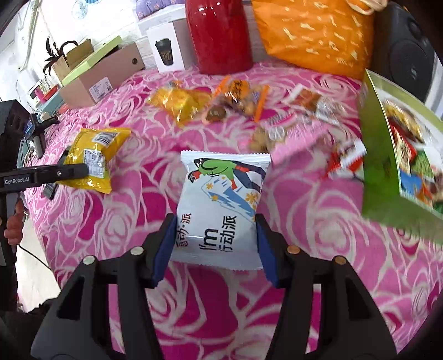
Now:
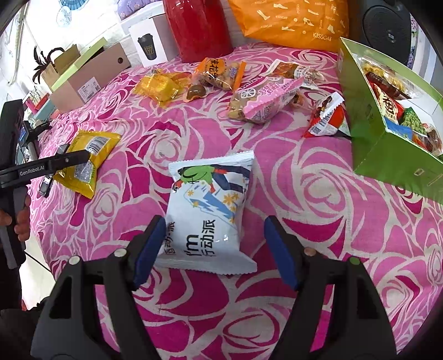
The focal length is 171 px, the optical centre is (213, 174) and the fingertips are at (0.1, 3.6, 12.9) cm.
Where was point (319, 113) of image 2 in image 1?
[339, 157]
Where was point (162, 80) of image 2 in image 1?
[181, 97]
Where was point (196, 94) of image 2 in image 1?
[216, 116]
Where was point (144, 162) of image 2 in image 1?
[161, 188]
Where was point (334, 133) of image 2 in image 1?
[350, 178]
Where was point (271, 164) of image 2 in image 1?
[288, 206]
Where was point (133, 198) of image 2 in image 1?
[148, 224]
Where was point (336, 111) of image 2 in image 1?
[356, 159]
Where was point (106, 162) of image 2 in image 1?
[118, 177]
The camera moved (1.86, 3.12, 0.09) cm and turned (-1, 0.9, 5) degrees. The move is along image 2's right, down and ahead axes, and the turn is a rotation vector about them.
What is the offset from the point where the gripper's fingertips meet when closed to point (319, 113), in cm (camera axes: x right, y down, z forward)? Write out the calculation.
Same point in image 1: (339, 157)
Lens distortion: too large to triangulate
Depth: about 13.6 cm
Right of the camera: about 10.3 cm
Down from the camera: about -6.0 cm
From the fingertips = (right, down, depth) - fingertips = (10.3, -6.0, 13.6) - (0.1, 3.6, 12.9) = (10.2, -9.6, 0.7) cm
Between the fingers? no
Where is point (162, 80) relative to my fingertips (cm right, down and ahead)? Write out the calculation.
Same point in image 1: (181, 97)
Lens distortion: too large to triangulate
Depth: about 22.4 cm
Right of the camera: about -7.8 cm
Down from the camera: about -14.3 cm
From the fingertips = (right, down, depth) - fingertips = (-7.8, -14.3, 22.4) - (0.1, 3.6, 12.9) = (-7.9, -17.9, 9.5) cm
Between the fingers? no
